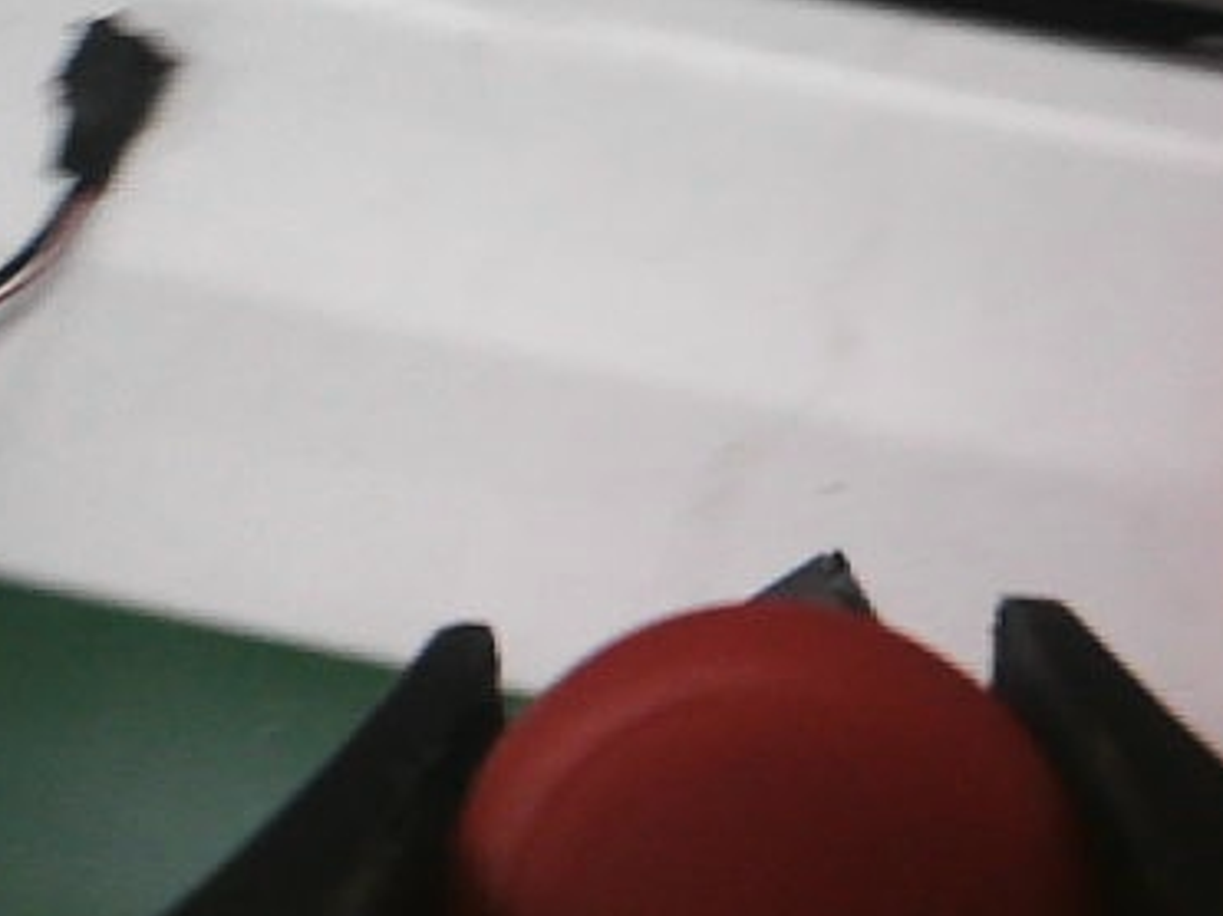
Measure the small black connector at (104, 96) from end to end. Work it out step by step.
Real span ≈ 3.7 cm
Edges: (66, 173), (135, 35)
Span in pixels = sqrt((135 - 66)^2 + (173 - 35)^2) = 154 px
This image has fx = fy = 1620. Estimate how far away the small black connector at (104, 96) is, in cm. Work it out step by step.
Depth = focal length * real span / span in pixels = 1620 * 3.7 / 154 = 38.9 cm
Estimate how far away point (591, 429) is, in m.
0.37
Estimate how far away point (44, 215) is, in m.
0.39
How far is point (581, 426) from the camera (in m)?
0.37
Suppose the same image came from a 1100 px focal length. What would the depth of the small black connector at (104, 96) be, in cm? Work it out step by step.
Depth = focal length * real span / span in pixels = 1100 * 3.7 / 154 = 26.4 cm
